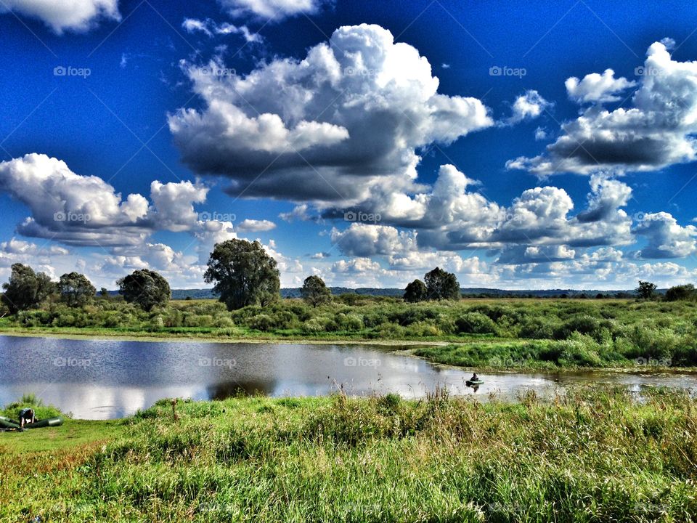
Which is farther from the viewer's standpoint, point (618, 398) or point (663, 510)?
point (618, 398)

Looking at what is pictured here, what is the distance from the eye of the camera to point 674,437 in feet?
26.7

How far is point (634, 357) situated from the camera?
31.8 m

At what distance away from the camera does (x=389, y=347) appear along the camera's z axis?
42531mm

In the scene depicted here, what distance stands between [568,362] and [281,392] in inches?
745

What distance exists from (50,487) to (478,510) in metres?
6.72

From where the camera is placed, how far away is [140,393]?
22031mm

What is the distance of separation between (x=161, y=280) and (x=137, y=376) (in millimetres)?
56846

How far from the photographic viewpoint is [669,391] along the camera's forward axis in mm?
17516

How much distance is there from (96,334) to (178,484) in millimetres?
53895

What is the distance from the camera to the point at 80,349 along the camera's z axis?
40.5m

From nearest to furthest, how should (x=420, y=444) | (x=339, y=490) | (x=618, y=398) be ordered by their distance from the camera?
(x=339, y=490), (x=420, y=444), (x=618, y=398)

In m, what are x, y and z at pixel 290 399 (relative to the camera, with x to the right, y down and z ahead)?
(-2.32, 5.50, 18.97)

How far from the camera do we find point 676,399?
12922mm

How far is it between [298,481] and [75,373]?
25240 mm

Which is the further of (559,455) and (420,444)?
(420,444)

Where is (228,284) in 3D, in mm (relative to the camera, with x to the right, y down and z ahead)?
(-18661, 3552, 74062)

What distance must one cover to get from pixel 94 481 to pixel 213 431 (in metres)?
2.84

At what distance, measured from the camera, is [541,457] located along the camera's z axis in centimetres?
730

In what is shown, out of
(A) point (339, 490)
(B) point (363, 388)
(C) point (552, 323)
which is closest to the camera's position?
(A) point (339, 490)

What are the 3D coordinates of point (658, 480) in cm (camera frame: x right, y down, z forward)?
(422, 299, 650)

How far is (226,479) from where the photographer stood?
7348 millimetres
